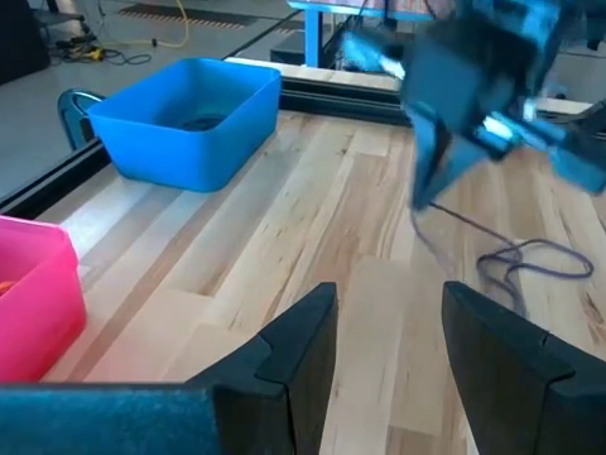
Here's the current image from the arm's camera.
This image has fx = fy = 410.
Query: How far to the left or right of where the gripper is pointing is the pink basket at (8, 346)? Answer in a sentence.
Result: Centering the tool tip on the pink basket at (8, 346) calls for a sideways translation of 7.4in to the left.
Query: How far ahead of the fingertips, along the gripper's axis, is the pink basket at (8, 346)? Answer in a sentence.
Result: Along where the gripper points, the separation between its tips and the pink basket at (8, 346) is 3.0in.
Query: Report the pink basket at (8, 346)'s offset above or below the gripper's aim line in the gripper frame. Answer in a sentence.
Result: For the arm to point straight at the pink basket at (8, 346), its up/down shift in the gripper's own frame is 2.8in down.
